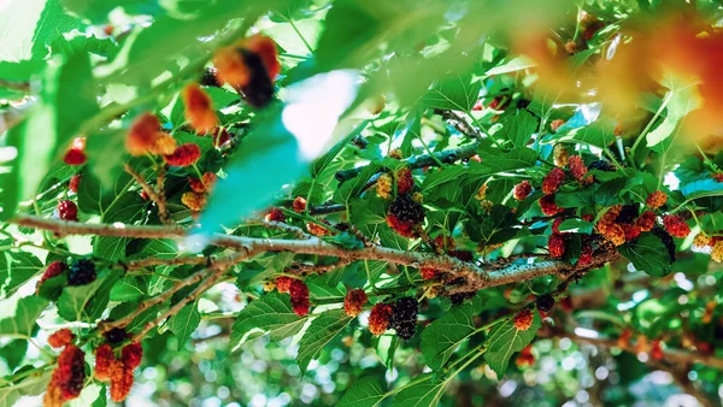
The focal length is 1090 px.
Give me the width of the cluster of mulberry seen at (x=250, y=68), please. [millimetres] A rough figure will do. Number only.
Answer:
26
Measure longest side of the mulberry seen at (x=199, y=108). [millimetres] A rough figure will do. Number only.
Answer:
22
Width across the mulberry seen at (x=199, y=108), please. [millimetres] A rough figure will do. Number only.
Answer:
13
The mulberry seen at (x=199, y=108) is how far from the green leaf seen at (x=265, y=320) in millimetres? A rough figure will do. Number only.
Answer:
338
